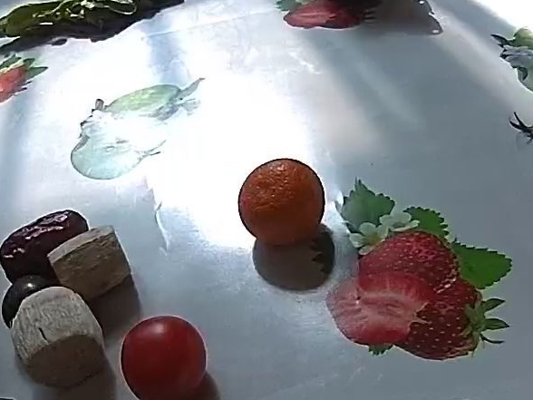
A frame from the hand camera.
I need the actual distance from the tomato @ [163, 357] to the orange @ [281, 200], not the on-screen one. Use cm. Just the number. 7.7
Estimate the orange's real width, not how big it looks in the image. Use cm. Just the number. 3.5
